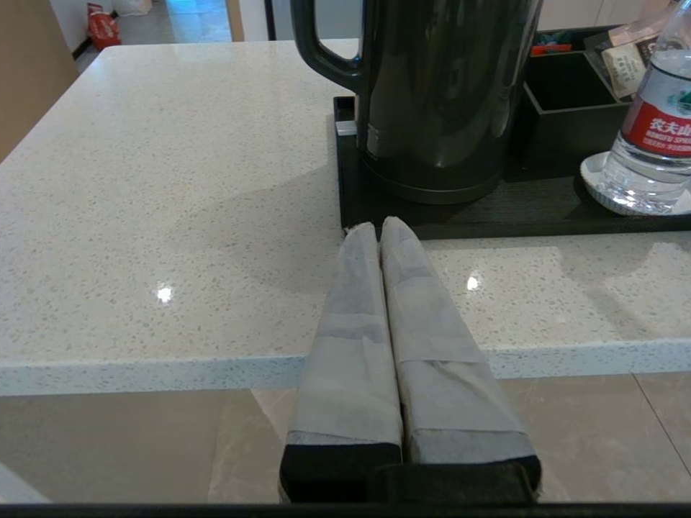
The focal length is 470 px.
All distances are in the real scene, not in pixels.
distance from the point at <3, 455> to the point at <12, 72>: 157.0 cm.
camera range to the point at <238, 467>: 112.6 cm.
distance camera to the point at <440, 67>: 33.0 cm.
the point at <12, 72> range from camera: 151.3 cm.
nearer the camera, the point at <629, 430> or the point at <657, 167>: The point at <657, 167>.
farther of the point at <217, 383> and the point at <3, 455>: The point at <3, 455>.
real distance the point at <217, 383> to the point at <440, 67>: 27.3 cm.
